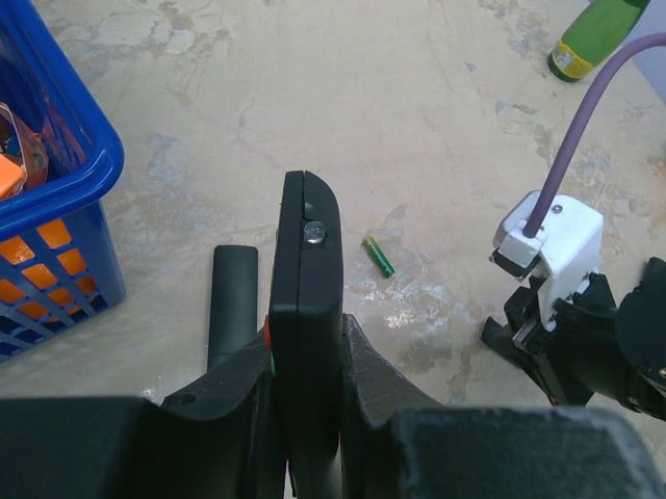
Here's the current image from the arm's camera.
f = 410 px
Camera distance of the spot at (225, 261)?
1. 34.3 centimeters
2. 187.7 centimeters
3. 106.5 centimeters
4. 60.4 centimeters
1.
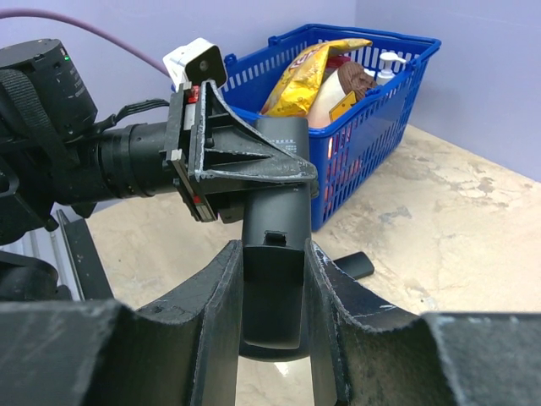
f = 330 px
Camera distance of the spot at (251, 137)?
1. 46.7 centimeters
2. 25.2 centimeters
2.
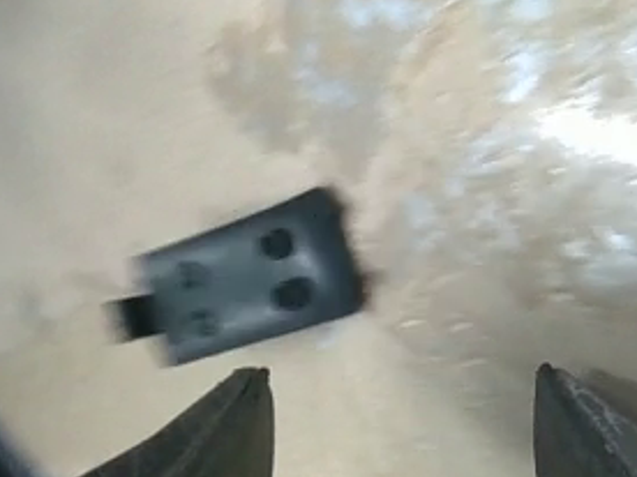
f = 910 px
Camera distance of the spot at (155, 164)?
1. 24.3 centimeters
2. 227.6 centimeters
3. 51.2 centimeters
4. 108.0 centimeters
1.
